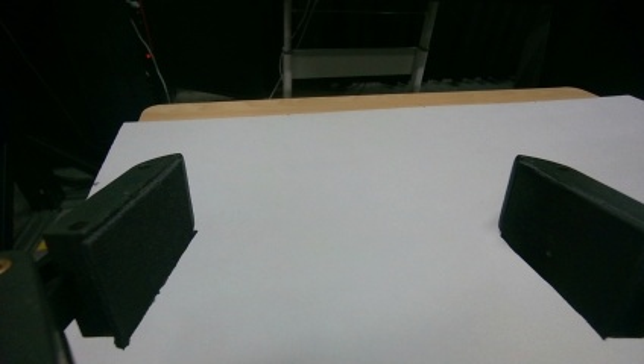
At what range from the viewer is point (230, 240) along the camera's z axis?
25.2 centimetres

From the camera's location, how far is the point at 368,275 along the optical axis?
233mm

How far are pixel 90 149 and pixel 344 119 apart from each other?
1.249m

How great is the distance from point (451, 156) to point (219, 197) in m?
0.262

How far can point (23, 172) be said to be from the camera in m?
1.143

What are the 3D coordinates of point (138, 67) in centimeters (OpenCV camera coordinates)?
(-73.3, -46.1, 131.9)

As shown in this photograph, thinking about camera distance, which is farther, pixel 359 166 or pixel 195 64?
pixel 195 64

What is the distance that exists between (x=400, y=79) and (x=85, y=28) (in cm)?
192.4

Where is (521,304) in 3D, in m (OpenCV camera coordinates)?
(0.137, 0.084, 0.221)

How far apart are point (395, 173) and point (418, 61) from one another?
5.182 feet

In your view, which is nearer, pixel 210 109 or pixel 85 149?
pixel 210 109

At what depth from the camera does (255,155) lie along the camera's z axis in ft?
1.171

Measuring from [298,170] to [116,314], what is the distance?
0.896 feet

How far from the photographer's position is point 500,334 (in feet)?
0.662

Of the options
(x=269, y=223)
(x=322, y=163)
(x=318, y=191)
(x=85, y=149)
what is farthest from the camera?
(x=85, y=149)

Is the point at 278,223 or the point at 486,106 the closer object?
the point at 278,223

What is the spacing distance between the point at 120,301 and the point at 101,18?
4.784 feet

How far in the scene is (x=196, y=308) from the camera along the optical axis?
0.204 metres

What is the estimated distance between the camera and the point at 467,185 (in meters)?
0.335

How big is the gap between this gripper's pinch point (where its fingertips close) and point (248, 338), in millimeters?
126

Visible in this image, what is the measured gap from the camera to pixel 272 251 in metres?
0.246

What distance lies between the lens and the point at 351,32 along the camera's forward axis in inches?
83.25

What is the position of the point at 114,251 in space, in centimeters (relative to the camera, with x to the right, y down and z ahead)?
(-4.3, 1.5, 6.8)

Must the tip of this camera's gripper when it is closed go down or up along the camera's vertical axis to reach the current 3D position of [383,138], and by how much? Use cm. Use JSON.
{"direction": "up", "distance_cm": 5.9}

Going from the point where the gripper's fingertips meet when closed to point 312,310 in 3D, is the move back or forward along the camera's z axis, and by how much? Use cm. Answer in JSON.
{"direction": "forward", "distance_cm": 9.5}

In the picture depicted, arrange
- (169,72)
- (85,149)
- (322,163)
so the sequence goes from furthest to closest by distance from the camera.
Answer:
(169,72)
(85,149)
(322,163)

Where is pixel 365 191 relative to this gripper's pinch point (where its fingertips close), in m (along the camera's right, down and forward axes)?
(0.032, 0.003, 0.201)
